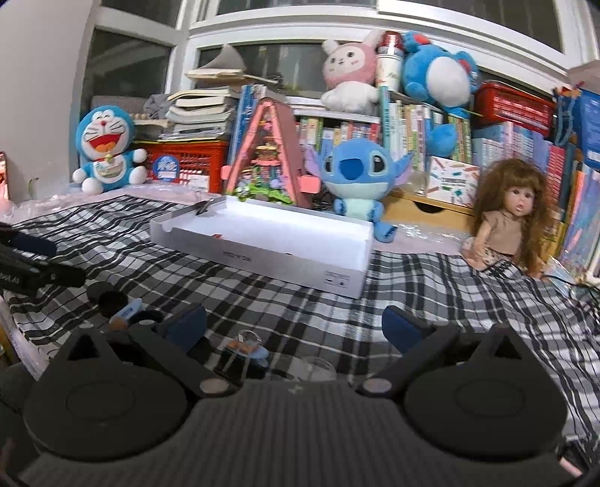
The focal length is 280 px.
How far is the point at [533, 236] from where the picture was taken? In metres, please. 0.397 meters
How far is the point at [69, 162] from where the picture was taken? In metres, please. 0.558 meters
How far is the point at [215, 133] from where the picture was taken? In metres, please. 0.627 meters
